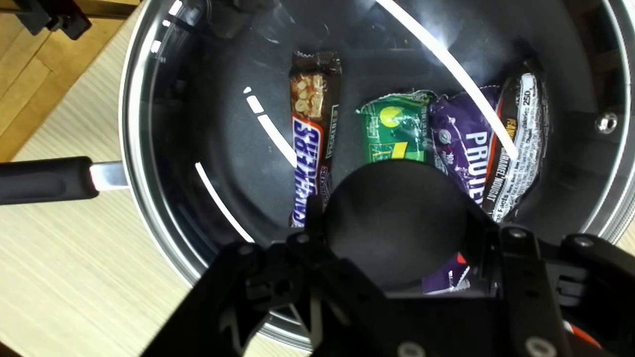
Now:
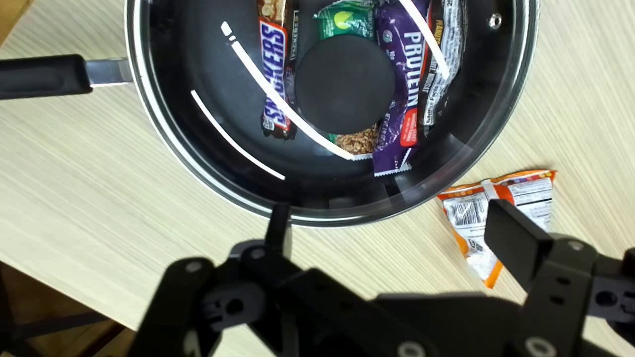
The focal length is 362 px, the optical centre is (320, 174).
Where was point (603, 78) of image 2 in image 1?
out of view
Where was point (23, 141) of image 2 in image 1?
[40, 230]
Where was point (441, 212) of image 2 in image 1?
hidden
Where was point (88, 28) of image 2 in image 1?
[115, 124]
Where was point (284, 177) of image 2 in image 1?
hidden
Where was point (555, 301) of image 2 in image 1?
on the gripper
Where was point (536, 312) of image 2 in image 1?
on the gripper
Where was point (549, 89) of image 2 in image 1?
out of view
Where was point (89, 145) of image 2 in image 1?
[105, 238]
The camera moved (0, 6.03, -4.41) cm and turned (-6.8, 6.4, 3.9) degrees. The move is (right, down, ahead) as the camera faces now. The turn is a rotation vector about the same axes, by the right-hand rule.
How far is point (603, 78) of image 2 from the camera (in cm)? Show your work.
Same point in image 1: out of view, so can't triangulate
Estimated depth ≈ 33.8 cm
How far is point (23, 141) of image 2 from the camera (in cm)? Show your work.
Same point in image 1: (40, 230)
Lens distortion: small
With the camera's turn undone = (40, 230) rotated by (6.8, -6.4, -3.9) degrees = (-22, 212)
Shift in y = 212 − 141 = 71 px
Pixels from centre = 212 − 174 = 38 px
Depth = (focal length × move down − pixels from centre × move ahead) / shift = (362 × 6.03 − 38 × (-4.41)) / 71 = (2182.86 − (-167.58)) / 71 = 2350.44 / 71 = 33.1 cm
